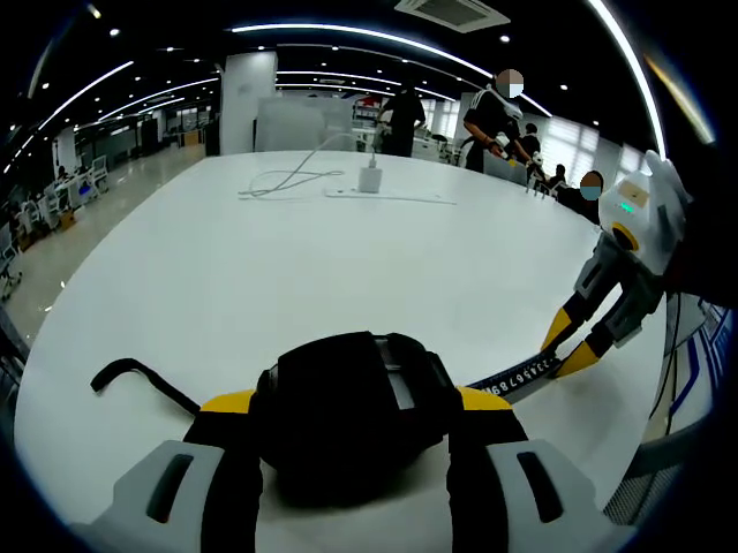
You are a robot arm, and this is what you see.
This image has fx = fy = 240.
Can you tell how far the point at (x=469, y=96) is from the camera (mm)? 4590 mm
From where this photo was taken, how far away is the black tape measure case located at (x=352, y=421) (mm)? 66 mm
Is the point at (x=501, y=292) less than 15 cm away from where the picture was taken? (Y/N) N
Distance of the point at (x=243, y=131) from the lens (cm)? 370.3 cm
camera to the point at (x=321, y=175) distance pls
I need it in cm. 57.3 cm
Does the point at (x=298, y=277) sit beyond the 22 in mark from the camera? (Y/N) N
